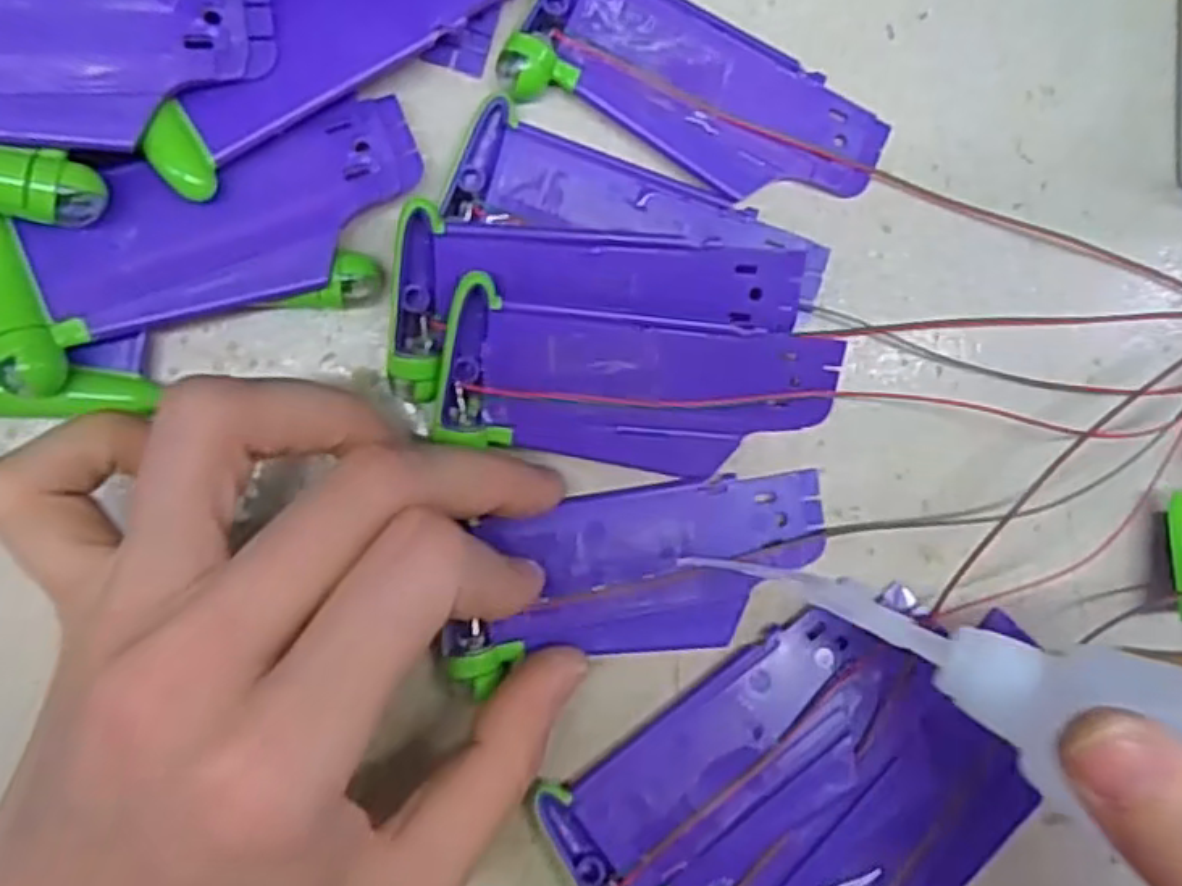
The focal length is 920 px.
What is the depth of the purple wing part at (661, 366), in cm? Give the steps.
Opposite edges: (445, 345), (827, 418)
Real size ≈ 8.8 cm
Apparent size = √((827 − 445)² + (418 − 345)²) = 389 px
Depth = focal length × real size ÷ apparent size = 920 × 8.8 ÷ 389 = 20.8 cm
